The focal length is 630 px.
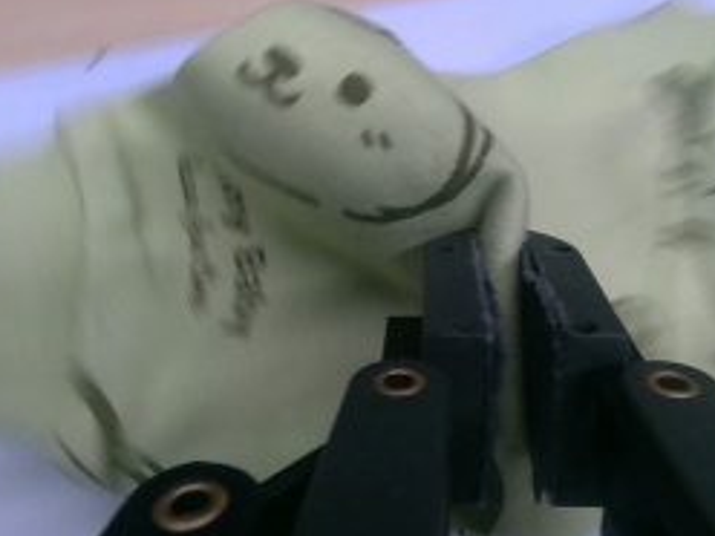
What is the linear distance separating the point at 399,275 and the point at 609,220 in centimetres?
5.8

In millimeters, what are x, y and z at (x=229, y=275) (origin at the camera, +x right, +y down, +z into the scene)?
(-24, 1, 125)

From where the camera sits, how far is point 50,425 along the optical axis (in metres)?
0.105

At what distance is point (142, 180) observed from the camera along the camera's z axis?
0.464 ft

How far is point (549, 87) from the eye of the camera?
0.542ft

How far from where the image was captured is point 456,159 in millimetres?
105

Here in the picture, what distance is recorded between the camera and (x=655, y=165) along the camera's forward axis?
15.1 centimetres

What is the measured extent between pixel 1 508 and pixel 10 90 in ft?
0.339

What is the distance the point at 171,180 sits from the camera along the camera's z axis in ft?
0.464

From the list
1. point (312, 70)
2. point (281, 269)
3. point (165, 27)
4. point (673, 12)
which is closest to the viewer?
point (312, 70)

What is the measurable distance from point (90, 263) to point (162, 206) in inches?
0.77

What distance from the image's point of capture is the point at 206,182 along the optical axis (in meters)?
0.140

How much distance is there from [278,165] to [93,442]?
0.174 feet

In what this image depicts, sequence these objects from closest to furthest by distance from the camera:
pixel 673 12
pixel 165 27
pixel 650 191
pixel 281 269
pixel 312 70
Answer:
pixel 312 70 → pixel 281 269 → pixel 650 191 → pixel 673 12 → pixel 165 27

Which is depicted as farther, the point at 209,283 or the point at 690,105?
the point at 690,105

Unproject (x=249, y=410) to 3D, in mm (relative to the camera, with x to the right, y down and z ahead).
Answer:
(-17, 23, 106)

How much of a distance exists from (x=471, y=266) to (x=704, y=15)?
152 millimetres

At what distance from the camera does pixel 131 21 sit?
21.2cm

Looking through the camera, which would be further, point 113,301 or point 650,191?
point 650,191

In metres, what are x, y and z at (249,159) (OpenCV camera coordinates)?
(-0.020, -0.020, 0.120)

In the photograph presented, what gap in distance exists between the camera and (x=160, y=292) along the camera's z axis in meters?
0.122

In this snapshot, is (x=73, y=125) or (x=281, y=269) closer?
(x=281, y=269)

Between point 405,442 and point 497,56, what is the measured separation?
0.147m
